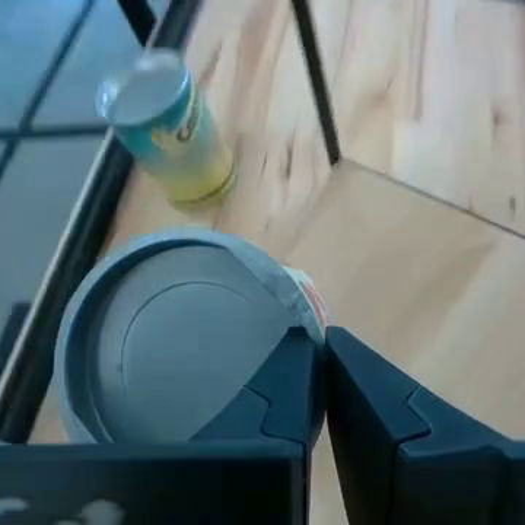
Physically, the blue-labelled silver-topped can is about 4 inches in length.
